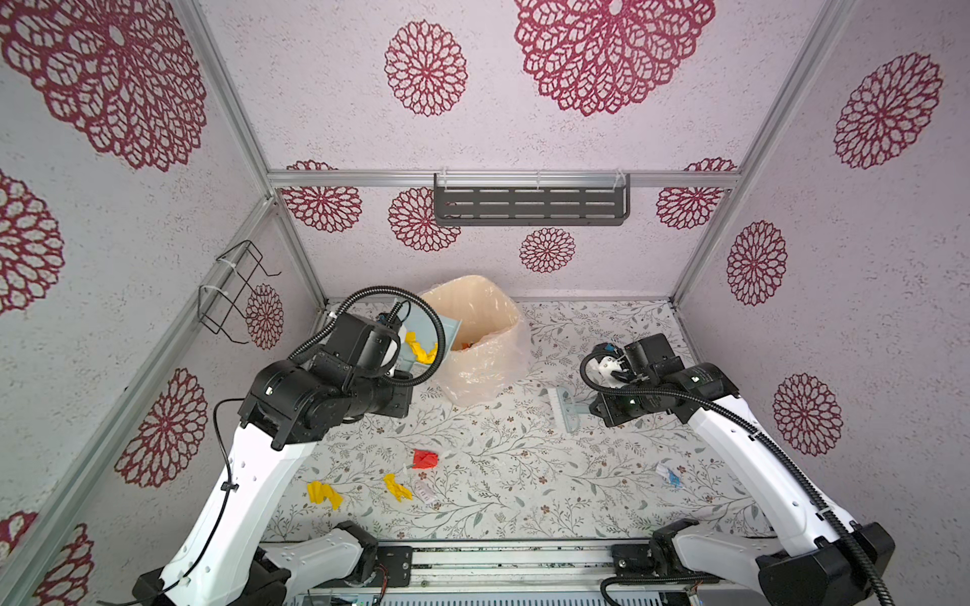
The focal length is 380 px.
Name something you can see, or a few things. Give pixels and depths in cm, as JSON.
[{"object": "blue white scrap", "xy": [665, 472], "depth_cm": 86.9}, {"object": "white pink scrap near yellow", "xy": [424, 490], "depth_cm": 84.8}, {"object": "red paper scrap small", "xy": [421, 459], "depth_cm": 88.9}]
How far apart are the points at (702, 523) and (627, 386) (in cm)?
40.5
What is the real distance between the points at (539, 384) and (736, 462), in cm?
58.6
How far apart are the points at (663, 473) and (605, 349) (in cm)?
38.1
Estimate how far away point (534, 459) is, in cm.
90.4
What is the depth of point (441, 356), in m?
0.473
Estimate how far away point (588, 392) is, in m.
1.021
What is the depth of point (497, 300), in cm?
90.4
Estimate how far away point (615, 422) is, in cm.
66.1
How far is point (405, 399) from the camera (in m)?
0.534
